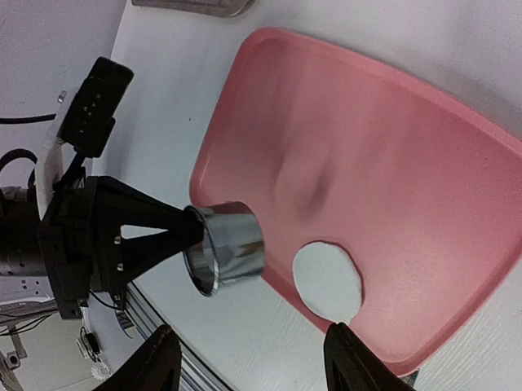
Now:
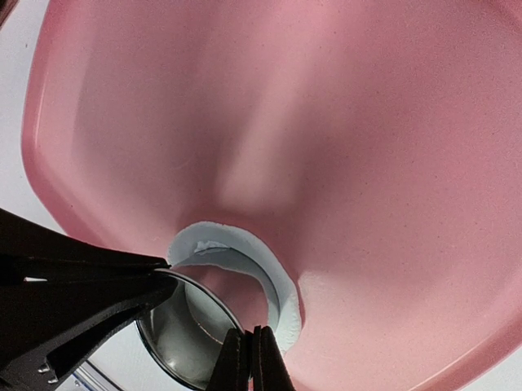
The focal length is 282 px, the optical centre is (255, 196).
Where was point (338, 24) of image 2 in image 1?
[377, 133]
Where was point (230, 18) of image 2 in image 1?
[330, 129]
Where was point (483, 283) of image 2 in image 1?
[459, 254]
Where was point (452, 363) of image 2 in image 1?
[454, 314]
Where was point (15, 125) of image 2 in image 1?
[178, 171]
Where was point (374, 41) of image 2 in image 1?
[392, 140]
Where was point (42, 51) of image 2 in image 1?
[210, 128]
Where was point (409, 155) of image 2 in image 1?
[410, 189]
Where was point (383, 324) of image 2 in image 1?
[407, 282]
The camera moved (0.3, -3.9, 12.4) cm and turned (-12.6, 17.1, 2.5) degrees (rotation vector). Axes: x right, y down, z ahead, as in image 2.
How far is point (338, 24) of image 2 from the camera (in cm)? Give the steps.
Same point in image 1: (377, 133)
Lens distortion: too large to triangulate
Depth by eye ≈ 8.0 cm
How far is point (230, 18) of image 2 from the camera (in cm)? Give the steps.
Same point in image 1: (330, 129)
Lens distortion: too large to triangulate
Depth by eye ≈ 9.2 cm
